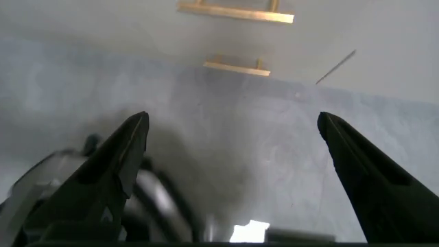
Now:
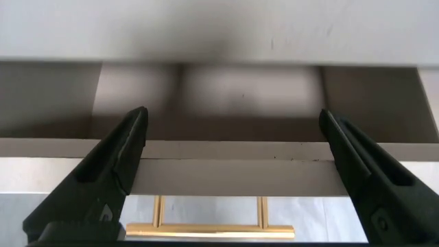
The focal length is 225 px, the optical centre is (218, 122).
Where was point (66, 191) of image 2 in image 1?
on the gripper
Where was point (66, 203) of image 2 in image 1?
on the gripper
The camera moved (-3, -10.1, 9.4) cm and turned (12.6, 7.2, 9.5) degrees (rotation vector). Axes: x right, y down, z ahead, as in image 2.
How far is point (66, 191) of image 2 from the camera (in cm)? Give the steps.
Match in image 1: it moves with the camera, so can't triangulate
Depth by eye ≈ 7.2 cm
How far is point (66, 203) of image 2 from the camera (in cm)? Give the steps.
Match in image 1: it moves with the camera, so can't triangulate
Depth by eye ≈ 6.8 cm
